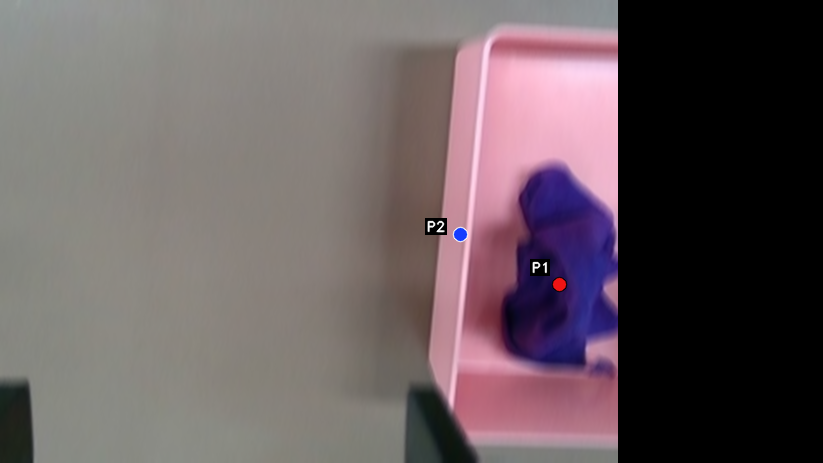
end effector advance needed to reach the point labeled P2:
333 mm
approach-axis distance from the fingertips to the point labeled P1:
340 mm
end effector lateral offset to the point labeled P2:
right by 165 mm
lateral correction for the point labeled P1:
right by 249 mm
